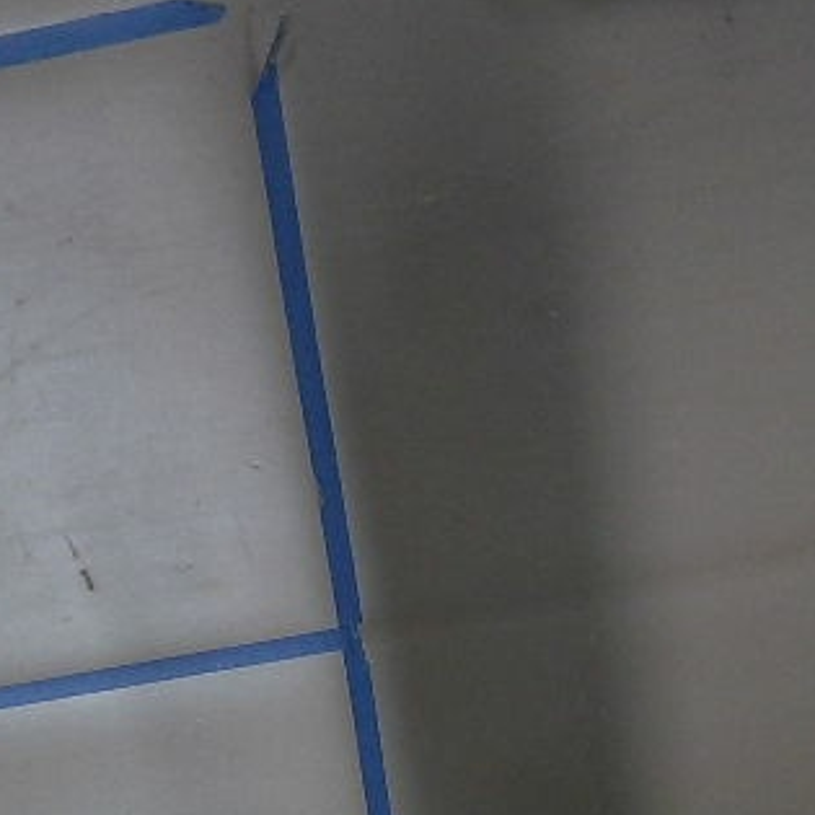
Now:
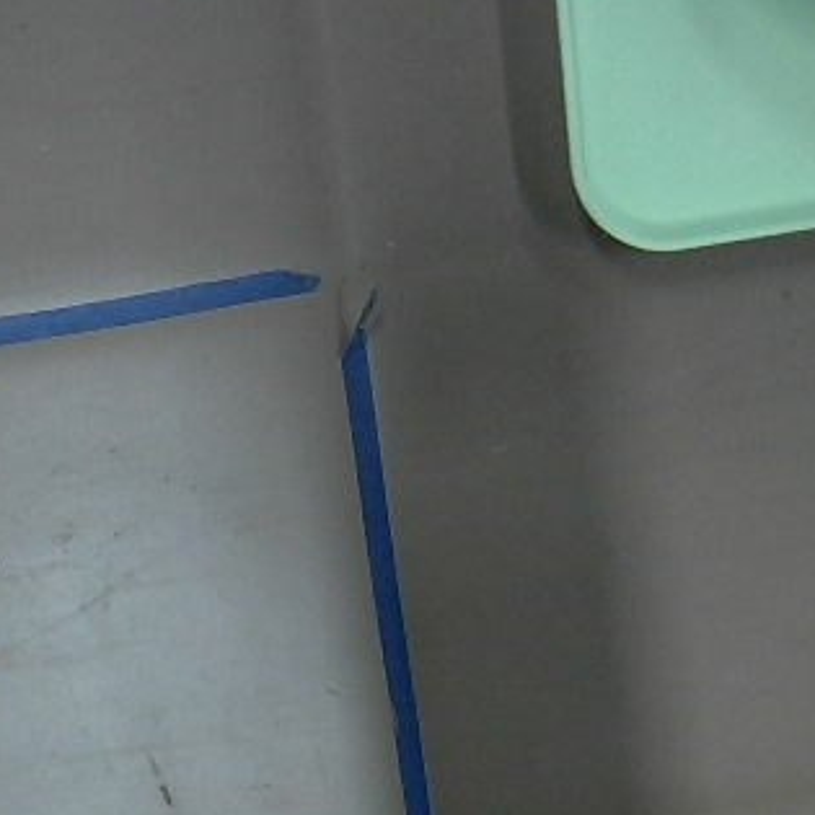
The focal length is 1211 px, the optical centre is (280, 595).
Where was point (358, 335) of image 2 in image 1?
[268, 71]
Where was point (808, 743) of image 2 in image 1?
[743, 510]
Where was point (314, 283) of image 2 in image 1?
[219, 12]
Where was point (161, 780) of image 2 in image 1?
[81, 563]
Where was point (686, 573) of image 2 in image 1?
[620, 331]
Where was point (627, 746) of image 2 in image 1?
[559, 517]
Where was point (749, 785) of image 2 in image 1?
[682, 554]
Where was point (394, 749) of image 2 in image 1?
[320, 525]
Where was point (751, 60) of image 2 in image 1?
out of view
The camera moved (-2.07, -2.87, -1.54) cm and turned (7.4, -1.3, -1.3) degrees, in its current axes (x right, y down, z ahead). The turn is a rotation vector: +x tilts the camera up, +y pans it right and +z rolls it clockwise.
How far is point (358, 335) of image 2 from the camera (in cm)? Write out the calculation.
In image 1: (268, 71)
Lens distortion: small
Corrected for the turn = (268, 71) rotated by (-7.4, 1.3, 1.3) degrees = (305, 248)
Parallax in y = 248 - 335 = -87 px
Pixels from centre = 248 - 595 = -347 px
Depth = (focal length * move down - pixels from centre * move ahead) / parallax = (1211 * (-2.87) - (-347) * (-1.54)) / (-87) = (-3475.57 - 534.38) / (-87) = -4009.95 / (-87) = 46.1 cm
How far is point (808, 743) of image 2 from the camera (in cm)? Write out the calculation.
In image 1: (743, 510)
Lens distortion: small
Corrected for the turn = (743, 510) rotated by (-7.4, 1.3, 1.3) degrees = (775, 678)
Parallax in y = 678 - 743 = -65 px
Pixels from centre = 678 - 595 = 83 px
Depth = (focal length * move down - pixels from centre * move ahead) / parallax = (1211 * (-2.87) - 83 * (-1.54)) / (-65) = (-3475.57 - (-127.82)) / (-65) = -3347.75 / (-65) = 51.5 cm
